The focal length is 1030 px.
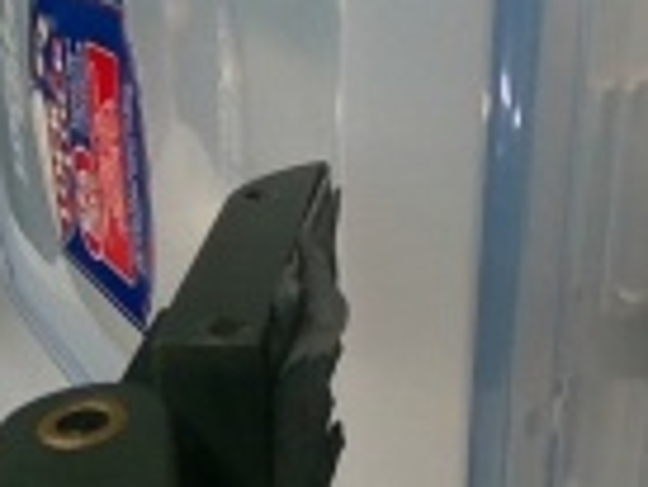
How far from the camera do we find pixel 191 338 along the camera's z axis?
72 millimetres

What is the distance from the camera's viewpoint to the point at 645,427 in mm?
95

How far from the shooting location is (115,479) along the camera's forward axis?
64 mm

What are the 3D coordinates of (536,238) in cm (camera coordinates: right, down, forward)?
(1.7, 0.0, 8.0)

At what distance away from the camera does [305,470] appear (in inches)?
3.14

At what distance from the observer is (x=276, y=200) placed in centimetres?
9.2

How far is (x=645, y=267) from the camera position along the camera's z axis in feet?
0.29

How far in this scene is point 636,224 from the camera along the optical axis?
8.6cm

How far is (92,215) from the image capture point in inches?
8.41

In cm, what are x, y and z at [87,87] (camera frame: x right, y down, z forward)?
(-4.5, -3.0, 20.3)

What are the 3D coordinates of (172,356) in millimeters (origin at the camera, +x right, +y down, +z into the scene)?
(-10, 8, 72)

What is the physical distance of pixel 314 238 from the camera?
9.1 centimetres
